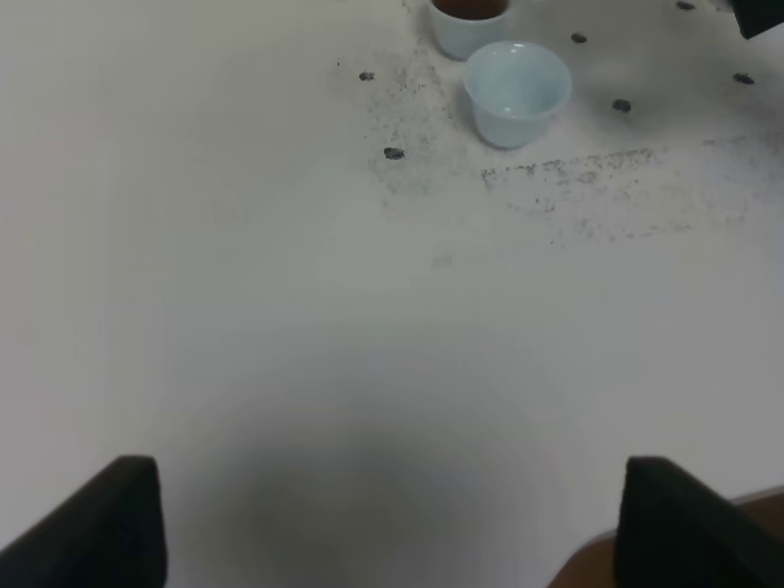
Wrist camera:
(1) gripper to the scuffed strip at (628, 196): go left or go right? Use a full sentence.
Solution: Relative to my fingers, the scuffed strip at (628, 196) is on my right.
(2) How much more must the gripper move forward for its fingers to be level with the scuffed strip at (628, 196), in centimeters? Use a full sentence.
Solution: Measured along the approach axis, the fingertips are short of the scuffed strip at (628, 196) by 29.1 cm.
